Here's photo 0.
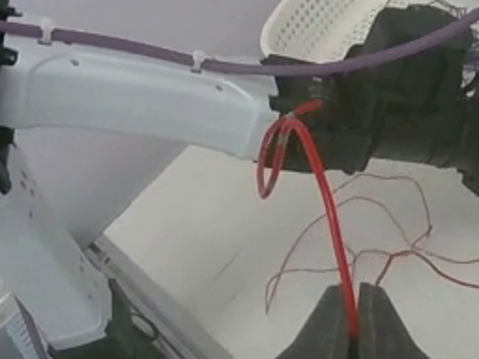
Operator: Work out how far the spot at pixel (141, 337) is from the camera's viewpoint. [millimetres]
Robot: about 741 millimetres
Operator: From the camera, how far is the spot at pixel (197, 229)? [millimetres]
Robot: about 900 millimetres
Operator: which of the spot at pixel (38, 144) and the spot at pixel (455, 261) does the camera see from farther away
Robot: the spot at pixel (38, 144)
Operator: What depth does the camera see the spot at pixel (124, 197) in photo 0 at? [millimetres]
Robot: about 1057 millimetres
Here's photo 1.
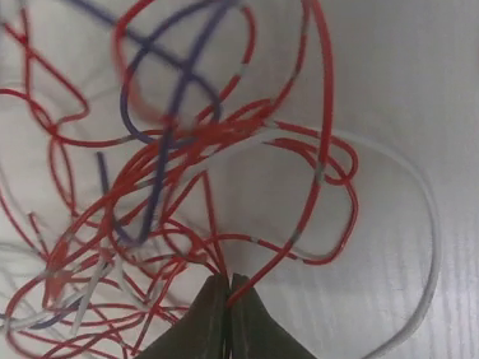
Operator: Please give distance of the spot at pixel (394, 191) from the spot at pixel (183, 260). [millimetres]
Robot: about 70 millimetres
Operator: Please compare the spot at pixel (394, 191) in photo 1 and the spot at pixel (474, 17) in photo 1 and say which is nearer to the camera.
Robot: the spot at pixel (474, 17) in photo 1
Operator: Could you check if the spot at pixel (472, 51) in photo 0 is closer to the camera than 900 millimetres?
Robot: yes
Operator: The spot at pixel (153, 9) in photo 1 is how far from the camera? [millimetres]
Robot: about 128 millimetres
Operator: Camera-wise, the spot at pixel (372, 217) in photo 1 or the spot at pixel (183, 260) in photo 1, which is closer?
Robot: the spot at pixel (372, 217) in photo 1
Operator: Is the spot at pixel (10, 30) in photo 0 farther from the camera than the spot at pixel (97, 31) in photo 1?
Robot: yes
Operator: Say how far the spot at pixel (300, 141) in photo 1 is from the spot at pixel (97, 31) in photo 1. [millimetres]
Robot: about 61 millimetres
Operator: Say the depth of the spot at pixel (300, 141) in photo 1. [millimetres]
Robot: about 129 millimetres
